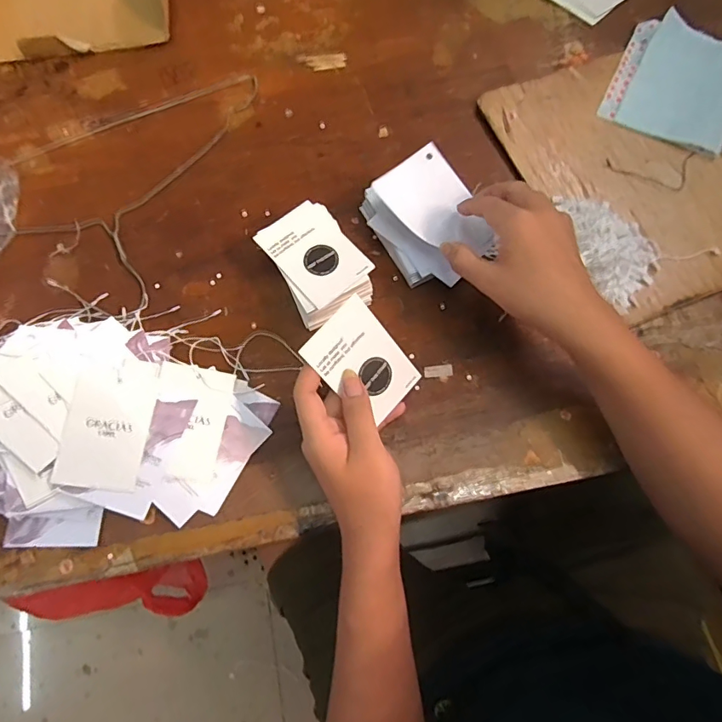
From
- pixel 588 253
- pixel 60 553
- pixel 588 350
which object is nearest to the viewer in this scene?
pixel 588 350

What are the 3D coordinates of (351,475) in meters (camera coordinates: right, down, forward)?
(-0.006, 0.075, 0.313)

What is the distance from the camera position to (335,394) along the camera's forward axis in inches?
13.59

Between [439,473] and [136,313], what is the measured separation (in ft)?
0.988

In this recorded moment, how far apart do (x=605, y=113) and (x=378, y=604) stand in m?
0.515

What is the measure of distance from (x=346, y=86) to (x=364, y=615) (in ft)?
1.658

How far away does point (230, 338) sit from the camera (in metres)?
0.421

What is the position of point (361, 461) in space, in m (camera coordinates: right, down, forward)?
(0.000, 0.066, 0.313)

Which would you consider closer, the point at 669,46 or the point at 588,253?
the point at 588,253

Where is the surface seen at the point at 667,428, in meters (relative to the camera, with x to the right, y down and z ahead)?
(0.210, 0.046, 0.325)

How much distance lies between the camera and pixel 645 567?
49.3 centimetres

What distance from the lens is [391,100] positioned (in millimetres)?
503

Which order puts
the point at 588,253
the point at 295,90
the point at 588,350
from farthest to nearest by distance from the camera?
1. the point at 295,90
2. the point at 588,253
3. the point at 588,350

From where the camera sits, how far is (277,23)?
53.9cm

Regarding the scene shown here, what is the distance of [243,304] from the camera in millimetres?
434

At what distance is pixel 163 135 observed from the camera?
48.7 cm

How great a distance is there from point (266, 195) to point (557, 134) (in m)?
0.300

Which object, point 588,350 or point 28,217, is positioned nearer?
point 588,350

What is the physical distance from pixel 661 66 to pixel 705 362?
1.065ft

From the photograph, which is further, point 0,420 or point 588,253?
point 588,253

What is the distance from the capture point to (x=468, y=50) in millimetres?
519

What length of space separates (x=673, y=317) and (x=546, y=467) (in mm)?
184

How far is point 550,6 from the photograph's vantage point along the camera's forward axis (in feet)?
1.786
